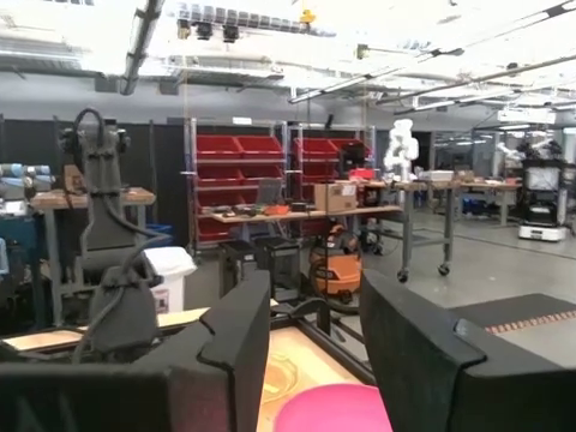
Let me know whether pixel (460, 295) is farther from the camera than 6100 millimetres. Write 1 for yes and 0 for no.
0
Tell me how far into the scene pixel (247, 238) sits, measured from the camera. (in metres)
3.44 metres
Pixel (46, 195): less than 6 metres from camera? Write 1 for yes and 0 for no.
1
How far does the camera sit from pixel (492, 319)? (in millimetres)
2874 millimetres
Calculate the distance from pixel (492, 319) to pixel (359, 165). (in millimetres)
2452 millimetres
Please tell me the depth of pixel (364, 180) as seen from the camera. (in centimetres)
373 centimetres
